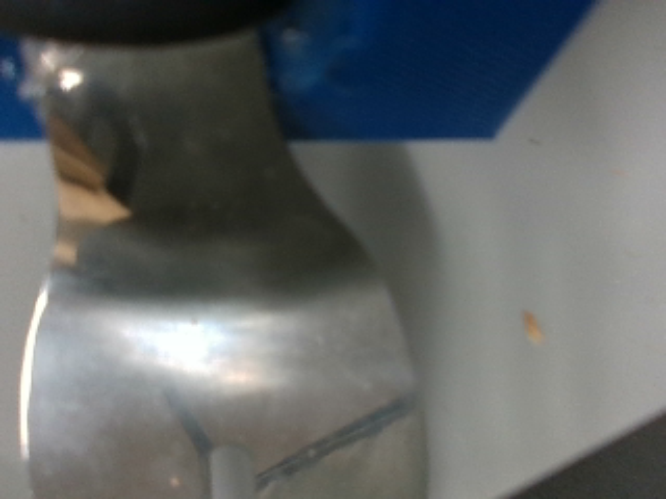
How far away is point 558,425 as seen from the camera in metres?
0.136

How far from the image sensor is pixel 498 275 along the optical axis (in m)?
0.118

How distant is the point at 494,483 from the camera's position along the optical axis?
13.9 centimetres

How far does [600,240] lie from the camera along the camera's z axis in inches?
4.71

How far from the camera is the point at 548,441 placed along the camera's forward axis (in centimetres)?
13.7

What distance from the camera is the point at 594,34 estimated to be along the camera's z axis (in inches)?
4.10

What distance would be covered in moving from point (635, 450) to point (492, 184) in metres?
0.076

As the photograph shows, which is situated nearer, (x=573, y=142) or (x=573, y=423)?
(x=573, y=142)

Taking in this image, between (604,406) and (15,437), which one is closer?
(15,437)

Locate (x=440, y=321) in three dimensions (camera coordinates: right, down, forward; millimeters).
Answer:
(18, 14, 120)

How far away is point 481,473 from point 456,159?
0.232 ft

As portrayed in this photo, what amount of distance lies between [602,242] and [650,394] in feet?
0.132

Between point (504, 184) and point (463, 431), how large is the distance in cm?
5.3

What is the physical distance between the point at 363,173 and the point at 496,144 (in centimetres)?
2.3

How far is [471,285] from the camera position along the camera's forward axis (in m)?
0.118

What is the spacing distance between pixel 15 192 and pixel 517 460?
0.110m

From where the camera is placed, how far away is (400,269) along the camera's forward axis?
0.373 ft

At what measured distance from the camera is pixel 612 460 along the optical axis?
0.472 feet

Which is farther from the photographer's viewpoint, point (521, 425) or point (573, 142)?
point (521, 425)

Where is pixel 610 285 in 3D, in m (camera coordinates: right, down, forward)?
(0.052, 0.008, 0.124)

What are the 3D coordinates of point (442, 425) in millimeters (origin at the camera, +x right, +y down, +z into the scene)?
(20, 36, 130)
